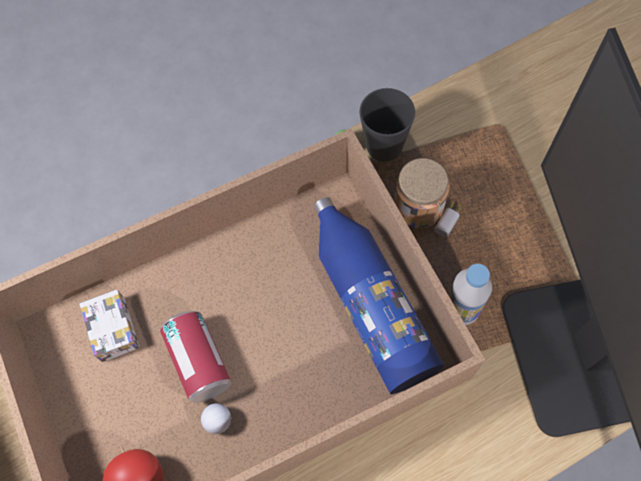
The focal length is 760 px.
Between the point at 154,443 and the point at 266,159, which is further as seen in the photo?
the point at 266,159

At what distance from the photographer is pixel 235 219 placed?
1.227m

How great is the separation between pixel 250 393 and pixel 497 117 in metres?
0.618

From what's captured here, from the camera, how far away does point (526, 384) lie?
3.655 feet

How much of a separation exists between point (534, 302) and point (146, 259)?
60.6cm

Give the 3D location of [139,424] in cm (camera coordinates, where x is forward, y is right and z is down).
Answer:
(112.0, -26.6, 27.0)

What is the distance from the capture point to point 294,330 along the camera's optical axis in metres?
1.166

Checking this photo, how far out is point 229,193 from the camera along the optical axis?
1.142 m

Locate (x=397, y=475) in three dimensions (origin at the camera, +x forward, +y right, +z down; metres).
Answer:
(1.083, 0.109, 0.334)

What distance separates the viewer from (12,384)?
103.9 centimetres

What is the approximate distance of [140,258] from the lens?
119.4 cm

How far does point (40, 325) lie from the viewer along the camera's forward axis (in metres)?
1.184

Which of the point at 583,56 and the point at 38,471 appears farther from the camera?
the point at 583,56

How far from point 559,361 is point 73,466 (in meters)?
0.725

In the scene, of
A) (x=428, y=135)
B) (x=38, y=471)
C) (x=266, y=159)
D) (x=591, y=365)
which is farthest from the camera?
(x=266, y=159)

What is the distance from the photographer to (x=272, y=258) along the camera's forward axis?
1211 mm

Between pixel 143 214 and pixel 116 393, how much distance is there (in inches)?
37.36

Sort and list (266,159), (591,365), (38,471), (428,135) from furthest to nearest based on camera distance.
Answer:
(266,159), (428,135), (591,365), (38,471)

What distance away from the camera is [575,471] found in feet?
5.711

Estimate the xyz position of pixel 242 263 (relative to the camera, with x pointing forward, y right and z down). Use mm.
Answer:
(1210, -124, 36)

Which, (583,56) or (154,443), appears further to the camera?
(583,56)

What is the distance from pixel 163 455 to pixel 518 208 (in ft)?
2.194

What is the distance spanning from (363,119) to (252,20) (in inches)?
45.97
